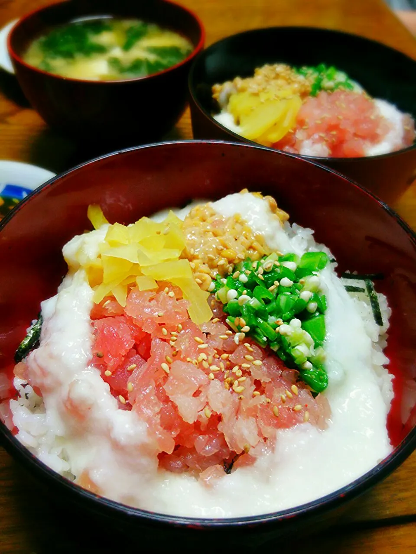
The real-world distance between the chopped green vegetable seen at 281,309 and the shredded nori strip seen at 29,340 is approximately 3 inches.
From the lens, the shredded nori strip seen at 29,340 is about 10 inches away.
